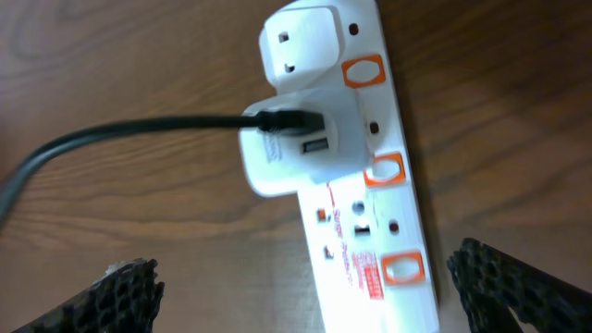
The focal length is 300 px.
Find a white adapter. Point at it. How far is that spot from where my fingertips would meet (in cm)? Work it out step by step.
Where the fingertips would meet: at (292, 275), depth ≈ 9.5 cm
White adapter: at (290, 162), depth ≈ 14.8 cm
Ahead = object depth − fingertip depth = 14.8 − 9.5 = 5.3 cm
Right of the fingertips ≈ -0.1 cm
Down from the fingertips ≈ -3.6 cm
Distance = √(ahead² + right² + down²) = √(5.3² + (-0.1)² + (-3.6)²) = 6.4 cm
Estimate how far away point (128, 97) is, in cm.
28.1
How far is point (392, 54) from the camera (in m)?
0.18
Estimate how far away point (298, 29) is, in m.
0.17
